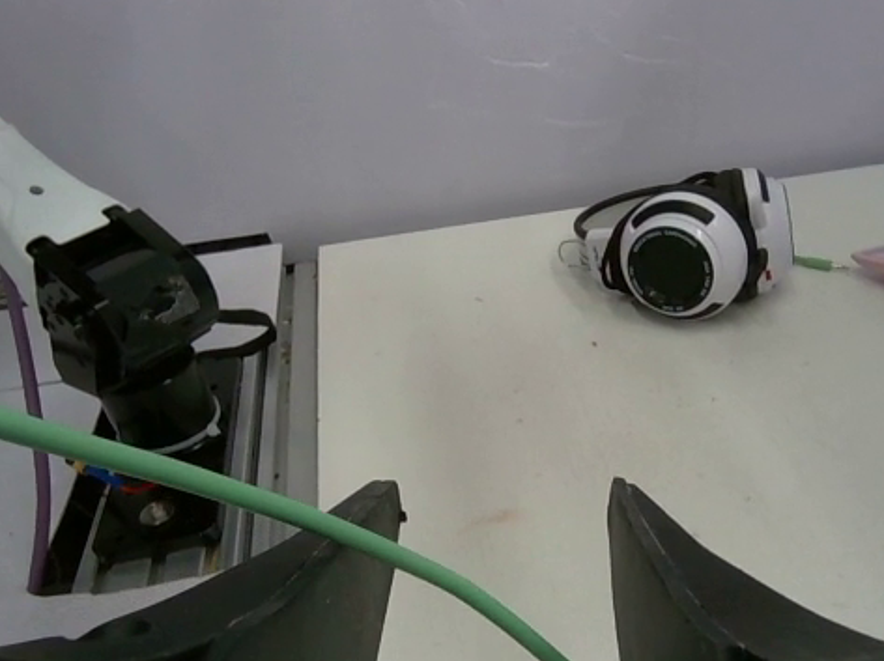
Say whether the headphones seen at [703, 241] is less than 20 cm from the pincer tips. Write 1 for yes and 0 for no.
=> 0
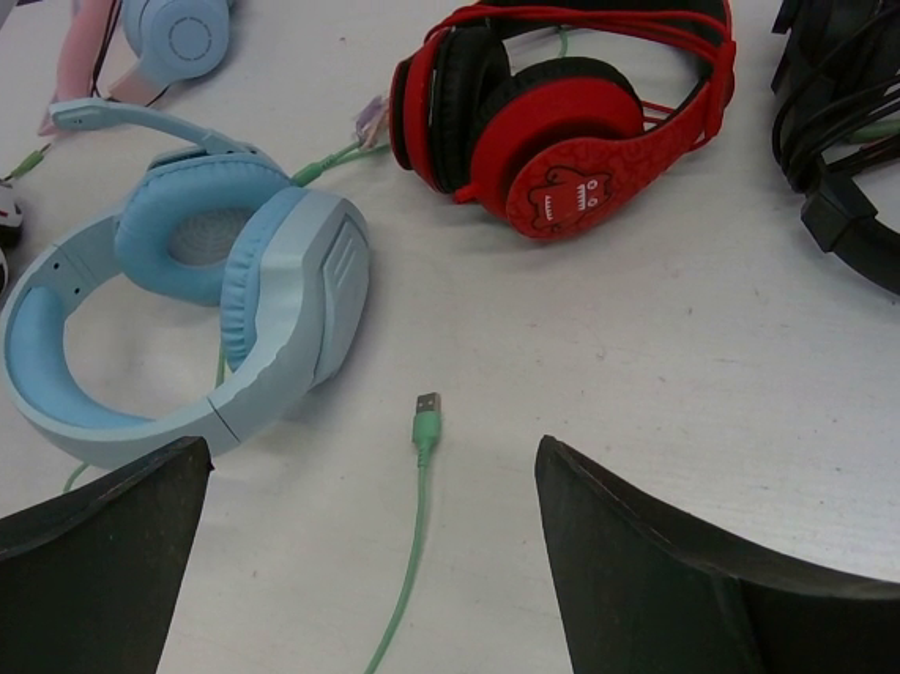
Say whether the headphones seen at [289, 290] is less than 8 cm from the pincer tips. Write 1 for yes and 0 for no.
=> 0
